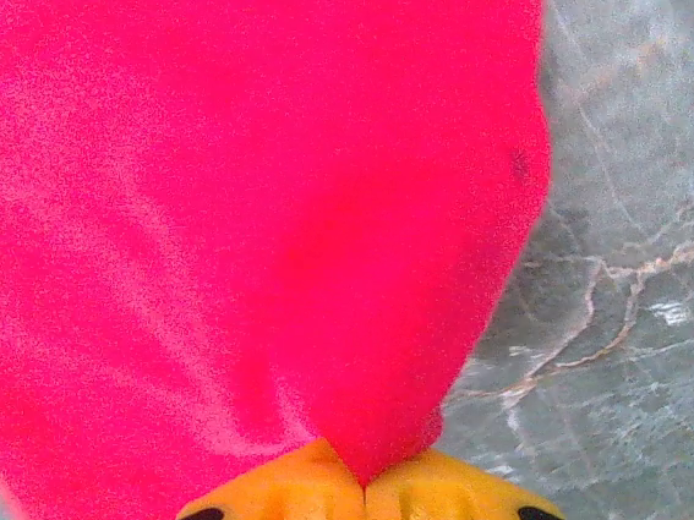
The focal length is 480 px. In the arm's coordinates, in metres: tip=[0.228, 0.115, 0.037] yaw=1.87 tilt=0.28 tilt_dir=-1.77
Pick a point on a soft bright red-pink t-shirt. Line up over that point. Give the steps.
Soft bright red-pink t-shirt: pixel (253, 206)
Spot straight below the gripper: (395, 383)
Gap right in the image ≈ -0.033 m
Gap up in the image ≈ 0.043 m
Image right, in the arm's axes = (cos(yaw), sin(yaw)) = (cos(1.87), sin(1.87)) = (-0.295, 0.956)
Image up, in the arm's axes = (-sin(yaw), cos(yaw)) = (-0.956, -0.295)
Move = gap right × image right + gap up × image up = -0.033 × (-0.295, 0.956) + 0.043 × (-0.956, -0.295) = (-0.031, -0.044) m
Target = tip + move = (0.228, 0.115) + (-0.031, -0.044) = (0.197, 0.071) m
Length of the move = √((-0.031)² + (-0.044)²) = 0.054 m
Lined up to begin with (within 0.02 m)? 0.054 ≥ 0.02, so no
